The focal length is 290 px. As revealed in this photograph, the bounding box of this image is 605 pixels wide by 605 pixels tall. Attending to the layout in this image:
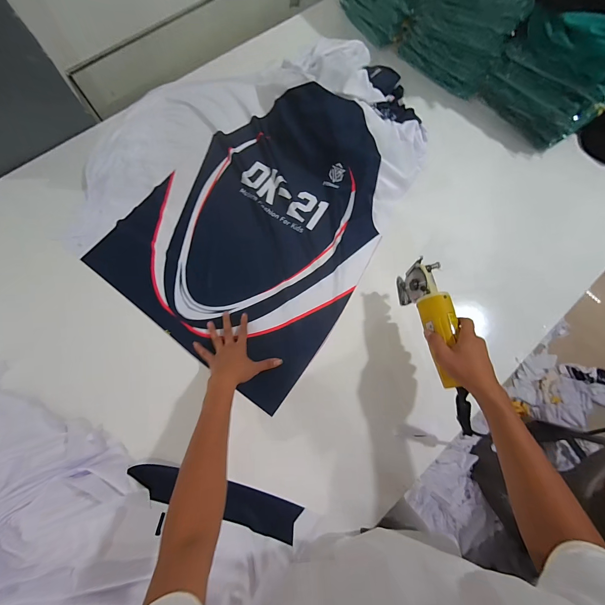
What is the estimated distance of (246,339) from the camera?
0.61 metres

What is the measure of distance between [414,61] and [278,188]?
0.68m

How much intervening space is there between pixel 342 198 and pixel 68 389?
2.572ft

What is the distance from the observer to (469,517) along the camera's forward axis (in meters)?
1.24

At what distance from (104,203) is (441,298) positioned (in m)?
0.83

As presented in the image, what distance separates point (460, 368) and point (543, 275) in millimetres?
440

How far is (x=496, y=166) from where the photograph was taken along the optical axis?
33.42 inches

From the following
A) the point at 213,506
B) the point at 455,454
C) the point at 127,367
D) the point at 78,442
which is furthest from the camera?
the point at 455,454

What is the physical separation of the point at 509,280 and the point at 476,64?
643 millimetres

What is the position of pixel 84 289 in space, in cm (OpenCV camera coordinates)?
(-50.7, -2.8, 64.8)

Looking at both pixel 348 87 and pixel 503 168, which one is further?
pixel 503 168

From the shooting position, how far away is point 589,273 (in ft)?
2.30

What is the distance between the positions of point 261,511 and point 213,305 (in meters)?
0.43

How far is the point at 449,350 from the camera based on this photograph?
48.8 cm

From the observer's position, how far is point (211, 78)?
35.29 inches

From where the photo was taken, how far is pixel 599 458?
3.578ft

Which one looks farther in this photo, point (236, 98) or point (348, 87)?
point (236, 98)

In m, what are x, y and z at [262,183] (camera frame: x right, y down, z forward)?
(-0.109, -0.317, 0.771)

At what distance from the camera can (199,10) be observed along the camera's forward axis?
3.532 ft

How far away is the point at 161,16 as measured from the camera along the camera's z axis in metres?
1.00

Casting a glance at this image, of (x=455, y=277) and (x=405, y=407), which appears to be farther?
(x=455, y=277)

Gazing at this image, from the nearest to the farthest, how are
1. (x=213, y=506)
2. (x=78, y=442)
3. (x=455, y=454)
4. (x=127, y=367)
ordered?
(x=213, y=506) < (x=78, y=442) < (x=127, y=367) < (x=455, y=454)

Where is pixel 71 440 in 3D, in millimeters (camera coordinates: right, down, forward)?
(-456, 273, 547)
